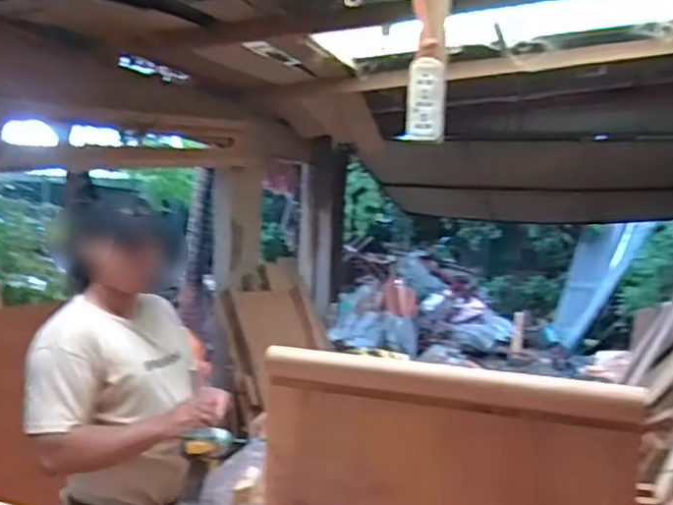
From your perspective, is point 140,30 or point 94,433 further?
point 140,30

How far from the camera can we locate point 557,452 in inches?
25.90

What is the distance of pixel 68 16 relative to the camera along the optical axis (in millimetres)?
2285

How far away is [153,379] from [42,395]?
0.244 m

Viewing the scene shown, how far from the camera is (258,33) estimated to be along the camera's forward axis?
8.868 ft

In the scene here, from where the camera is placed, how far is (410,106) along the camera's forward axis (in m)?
1.231

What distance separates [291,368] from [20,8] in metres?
1.967

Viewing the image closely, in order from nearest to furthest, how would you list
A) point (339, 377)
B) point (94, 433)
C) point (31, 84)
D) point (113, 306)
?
1. point (339, 377)
2. point (94, 433)
3. point (113, 306)
4. point (31, 84)

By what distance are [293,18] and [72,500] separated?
1890mm

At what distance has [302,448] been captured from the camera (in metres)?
0.727

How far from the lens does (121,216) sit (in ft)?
5.381

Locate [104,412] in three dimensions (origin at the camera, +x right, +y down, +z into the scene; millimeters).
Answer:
(-503, 346, 1441)

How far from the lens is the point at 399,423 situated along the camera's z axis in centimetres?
72.3

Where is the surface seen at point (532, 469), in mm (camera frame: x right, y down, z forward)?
(196, 216, 669)

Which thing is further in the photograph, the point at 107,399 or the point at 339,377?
the point at 107,399

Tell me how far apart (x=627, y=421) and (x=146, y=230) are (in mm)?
1263

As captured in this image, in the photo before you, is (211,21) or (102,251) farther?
(211,21)

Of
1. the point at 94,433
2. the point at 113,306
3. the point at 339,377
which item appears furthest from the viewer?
the point at 113,306

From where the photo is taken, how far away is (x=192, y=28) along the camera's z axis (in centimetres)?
257.7

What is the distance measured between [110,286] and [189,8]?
134.8cm

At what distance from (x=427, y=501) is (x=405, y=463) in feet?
0.146

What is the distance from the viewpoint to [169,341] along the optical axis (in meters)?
1.667

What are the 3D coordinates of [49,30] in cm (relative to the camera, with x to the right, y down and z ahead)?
(-99.5, -76.8, 230.3)
